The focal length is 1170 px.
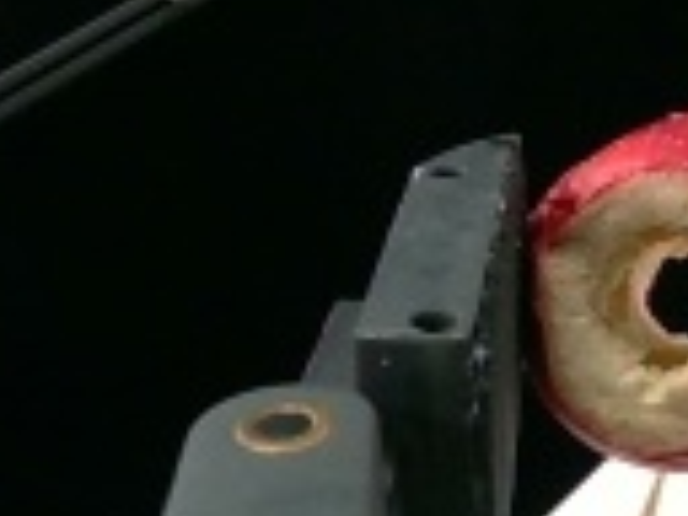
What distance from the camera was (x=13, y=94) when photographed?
50.09 inches

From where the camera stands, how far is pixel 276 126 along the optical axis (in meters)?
1.37

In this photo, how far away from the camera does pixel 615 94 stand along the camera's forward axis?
1.50 meters

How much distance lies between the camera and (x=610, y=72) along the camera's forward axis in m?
1.50

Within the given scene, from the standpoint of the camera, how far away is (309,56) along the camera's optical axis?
4.551 ft

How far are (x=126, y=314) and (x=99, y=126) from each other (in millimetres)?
202

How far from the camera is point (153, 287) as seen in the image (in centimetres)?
133.2

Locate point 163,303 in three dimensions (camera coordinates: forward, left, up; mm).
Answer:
(1335, 184, -46)

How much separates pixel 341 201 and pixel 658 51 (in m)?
0.49

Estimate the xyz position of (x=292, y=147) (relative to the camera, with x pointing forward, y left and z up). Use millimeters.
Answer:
(1379, 52, 128)

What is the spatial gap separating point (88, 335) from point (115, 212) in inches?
5.19

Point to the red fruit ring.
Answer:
[685,298]

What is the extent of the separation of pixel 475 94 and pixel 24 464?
0.65 metres

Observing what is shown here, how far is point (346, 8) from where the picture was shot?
1402 millimetres

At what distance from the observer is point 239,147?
136.2 centimetres
